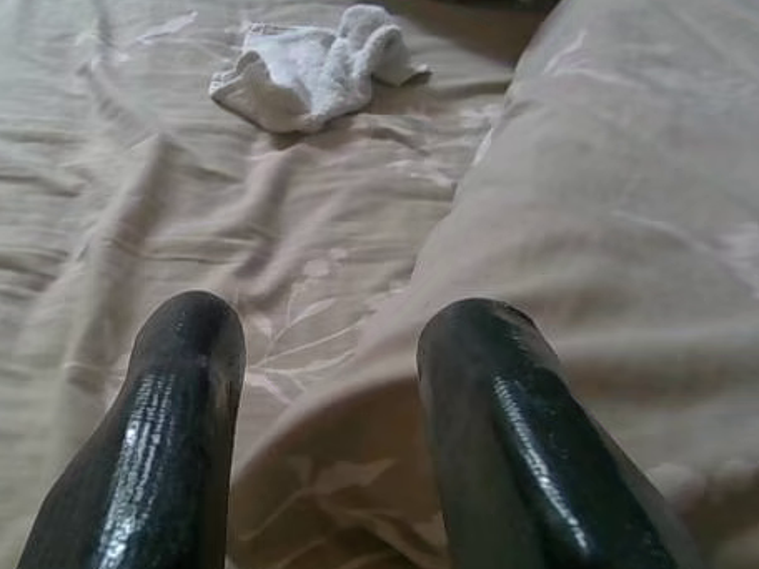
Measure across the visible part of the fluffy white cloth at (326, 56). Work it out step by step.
Actual span: about 14.2 cm
Edges: (225, 107), (394, 23)
Span in the image = sqrt((394 - 225)^2 + (107 - 23)^2) = 189 px
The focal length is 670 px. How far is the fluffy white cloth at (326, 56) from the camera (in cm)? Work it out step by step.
Depth = focal length * actual span / span in the image = 670 * 14.2 / 189 = 50.3 cm
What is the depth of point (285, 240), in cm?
38.9
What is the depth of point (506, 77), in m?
0.512
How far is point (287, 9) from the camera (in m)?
0.576
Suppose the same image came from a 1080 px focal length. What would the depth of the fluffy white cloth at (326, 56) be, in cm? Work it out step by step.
Depth = focal length * actual span / span in the image = 1080 * 14.2 / 189 = 81.1 cm
